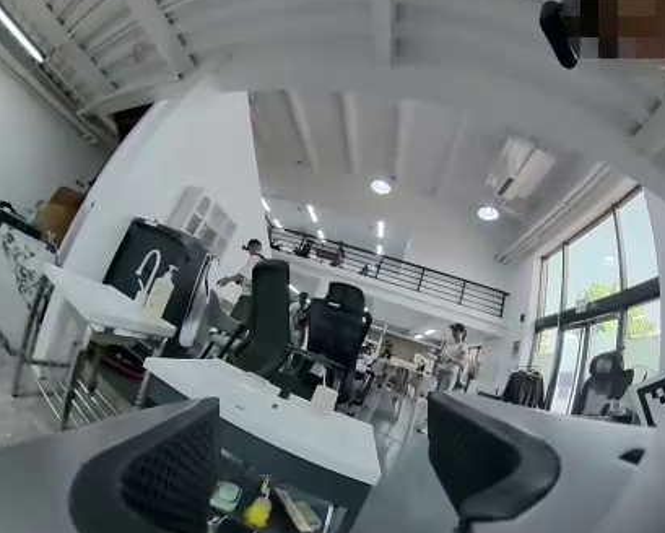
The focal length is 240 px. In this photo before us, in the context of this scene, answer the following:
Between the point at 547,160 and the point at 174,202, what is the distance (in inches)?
248.16

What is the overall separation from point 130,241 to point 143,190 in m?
0.393

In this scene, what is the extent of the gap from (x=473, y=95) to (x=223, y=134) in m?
3.035

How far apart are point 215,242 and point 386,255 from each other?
4.682 metres

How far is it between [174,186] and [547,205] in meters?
7.058

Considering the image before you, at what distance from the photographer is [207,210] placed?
3.005 m

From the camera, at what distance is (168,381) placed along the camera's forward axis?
0.551 m

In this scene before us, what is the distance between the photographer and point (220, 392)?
652 mm

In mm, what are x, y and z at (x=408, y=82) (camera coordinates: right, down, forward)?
(485, -1180, 1331)

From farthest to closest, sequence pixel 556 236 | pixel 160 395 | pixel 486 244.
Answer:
pixel 486 244
pixel 556 236
pixel 160 395

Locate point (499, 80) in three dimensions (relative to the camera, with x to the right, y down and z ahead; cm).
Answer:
(107.3, -121.0, 119.4)

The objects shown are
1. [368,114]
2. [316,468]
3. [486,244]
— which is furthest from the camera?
[486,244]

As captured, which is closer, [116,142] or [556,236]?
[116,142]

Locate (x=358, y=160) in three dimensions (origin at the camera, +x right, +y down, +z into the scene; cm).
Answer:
(78.8, -324.0, 712.8)

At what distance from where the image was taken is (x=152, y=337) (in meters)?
0.964

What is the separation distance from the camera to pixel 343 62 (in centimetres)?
142.1

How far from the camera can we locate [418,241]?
6.750m

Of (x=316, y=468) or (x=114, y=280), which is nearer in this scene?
(x=316, y=468)

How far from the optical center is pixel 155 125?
148.2cm

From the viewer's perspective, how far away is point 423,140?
5518mm

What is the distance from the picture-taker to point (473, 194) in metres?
6.045

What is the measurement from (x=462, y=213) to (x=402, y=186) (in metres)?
2.000

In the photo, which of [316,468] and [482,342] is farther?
[482,342]
